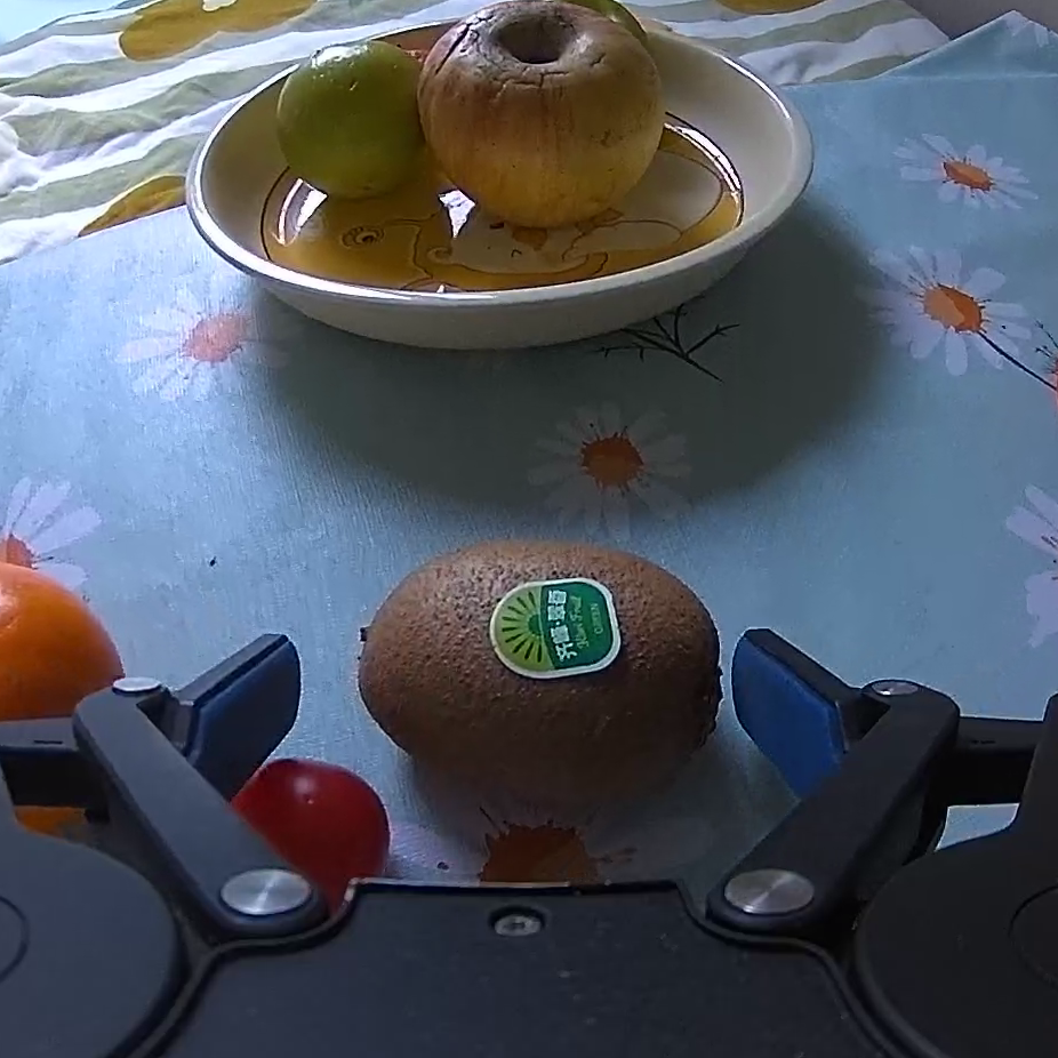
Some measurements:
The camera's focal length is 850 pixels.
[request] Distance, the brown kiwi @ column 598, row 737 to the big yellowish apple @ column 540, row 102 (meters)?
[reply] 0.161 m.
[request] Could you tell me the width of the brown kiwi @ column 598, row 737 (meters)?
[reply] 0.058 m.
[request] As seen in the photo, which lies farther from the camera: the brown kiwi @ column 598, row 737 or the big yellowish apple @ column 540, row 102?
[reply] The big yellowish apple.
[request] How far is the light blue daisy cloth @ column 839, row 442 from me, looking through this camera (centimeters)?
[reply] 20.4 cm.
